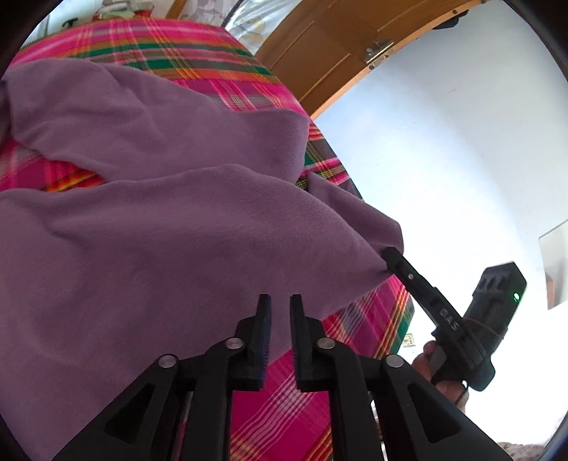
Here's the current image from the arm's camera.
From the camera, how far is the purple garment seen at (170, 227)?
4.6 inches
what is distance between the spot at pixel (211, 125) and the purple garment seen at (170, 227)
4.7 inches
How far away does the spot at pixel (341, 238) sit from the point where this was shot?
6.7 inches
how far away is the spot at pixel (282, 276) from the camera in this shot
5.9 inches
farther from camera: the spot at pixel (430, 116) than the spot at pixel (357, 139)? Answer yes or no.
no
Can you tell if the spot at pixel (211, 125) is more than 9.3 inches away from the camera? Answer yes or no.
no
